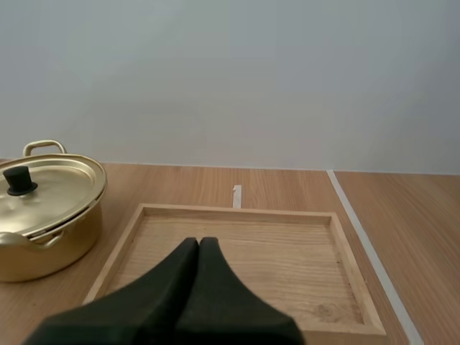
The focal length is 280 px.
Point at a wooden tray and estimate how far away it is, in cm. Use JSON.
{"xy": [292, 258], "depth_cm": 31.7}
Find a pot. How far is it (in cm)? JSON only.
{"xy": [52, 193], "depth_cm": 30.5}
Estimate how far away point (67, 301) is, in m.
0.275
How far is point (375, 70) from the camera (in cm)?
41.2
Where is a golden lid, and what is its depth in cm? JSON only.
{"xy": [70, 181], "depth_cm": 33.1}
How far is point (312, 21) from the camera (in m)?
0.382
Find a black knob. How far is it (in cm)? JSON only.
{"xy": [21, 185], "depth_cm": 29.7}
